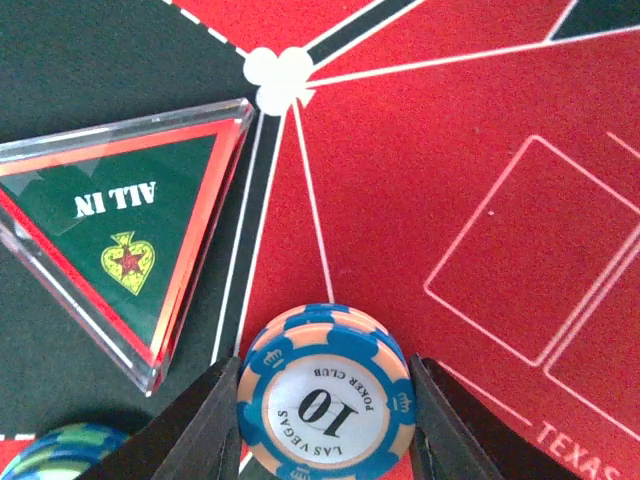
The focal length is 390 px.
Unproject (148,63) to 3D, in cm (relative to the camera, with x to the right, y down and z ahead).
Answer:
(-4.0, -4.1, 9.0)

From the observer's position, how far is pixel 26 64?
0.09 meters

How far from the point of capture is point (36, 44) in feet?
0.30

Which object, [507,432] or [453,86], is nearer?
[507,432]

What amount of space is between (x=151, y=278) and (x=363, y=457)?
6.3 centimetres

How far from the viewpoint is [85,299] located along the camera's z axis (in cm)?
9.1

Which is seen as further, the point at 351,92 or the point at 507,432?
the point at 351,92

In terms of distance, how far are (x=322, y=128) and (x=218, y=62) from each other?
2.9cm

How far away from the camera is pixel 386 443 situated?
3.39 inches

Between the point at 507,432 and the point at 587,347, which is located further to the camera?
the point at 587,347

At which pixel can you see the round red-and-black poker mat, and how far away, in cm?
(450, 130), 9.1 cm

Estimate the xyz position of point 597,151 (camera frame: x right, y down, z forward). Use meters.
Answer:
(0.066, -0.021, 0.092)

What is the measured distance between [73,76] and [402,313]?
0.316 ft

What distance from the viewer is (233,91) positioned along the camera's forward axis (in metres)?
0.09

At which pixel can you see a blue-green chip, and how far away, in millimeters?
(70, 450), 89 millimeters

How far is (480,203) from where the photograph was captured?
0.09 m

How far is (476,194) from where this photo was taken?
93 mm

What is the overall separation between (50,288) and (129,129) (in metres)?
0.04

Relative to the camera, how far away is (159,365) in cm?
9.3
